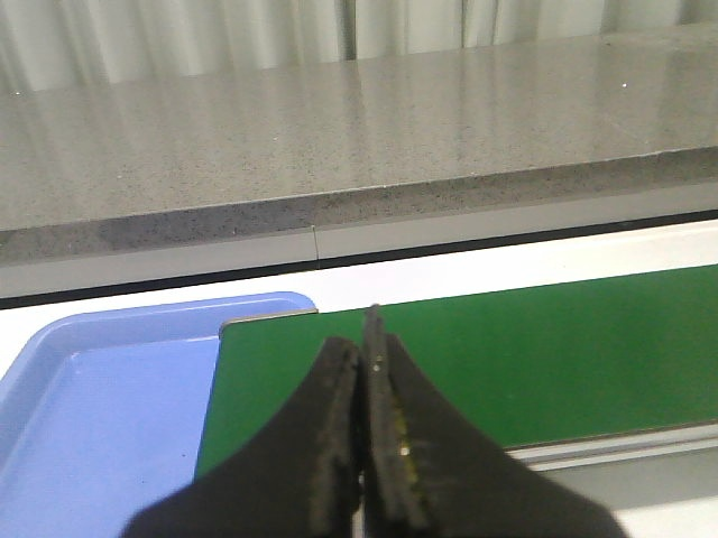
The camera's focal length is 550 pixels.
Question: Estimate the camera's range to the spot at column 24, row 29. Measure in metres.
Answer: 1.048 m

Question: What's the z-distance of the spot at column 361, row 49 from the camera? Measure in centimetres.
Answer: 111.7 cm

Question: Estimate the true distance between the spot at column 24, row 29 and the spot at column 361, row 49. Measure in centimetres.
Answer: 64.3 cm

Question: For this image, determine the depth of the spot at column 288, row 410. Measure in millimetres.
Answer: 82 mm

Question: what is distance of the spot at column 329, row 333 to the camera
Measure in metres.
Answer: 0.422 m

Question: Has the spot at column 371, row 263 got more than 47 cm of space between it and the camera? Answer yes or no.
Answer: Yes

